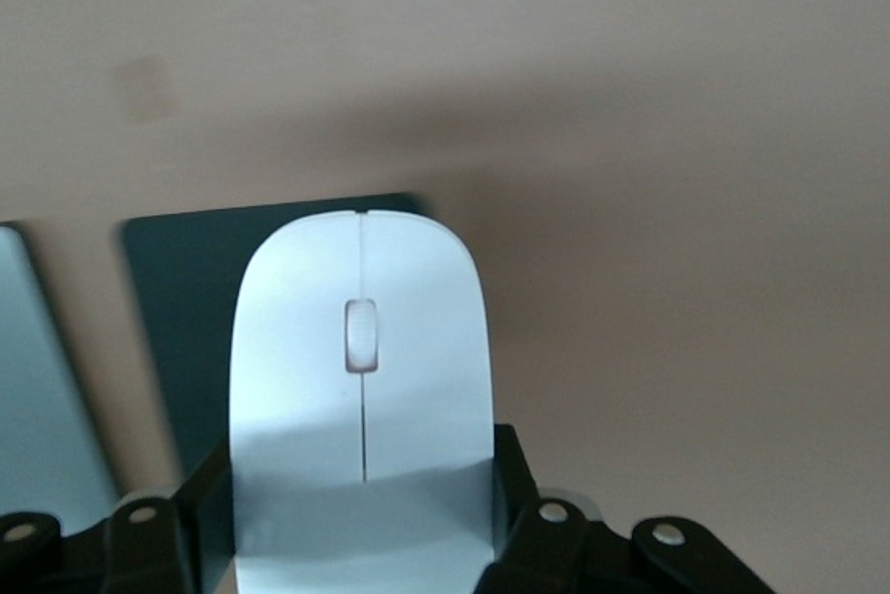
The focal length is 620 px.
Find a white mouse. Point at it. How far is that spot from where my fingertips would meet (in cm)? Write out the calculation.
Where the fingertips would meet: pixel (370, 452), depth ≈ 16.4 cm
White mouse: pixel (360, 426), depth ≈ 14.0 cm
Forward = object depth − fingertip depth = 14.0 − 16.4 = -2.4 cm
Right of the fingertips ≈ -0.1 cm
Down from the fingertips ≈ -1.5 cm
Total distance = √(forward² + right² + down²) = √((-2.4)² + (-0.1)² + (-1.5)²) = 2.8 cm
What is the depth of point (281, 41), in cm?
29.0
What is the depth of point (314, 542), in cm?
13.8
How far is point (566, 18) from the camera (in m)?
0.283
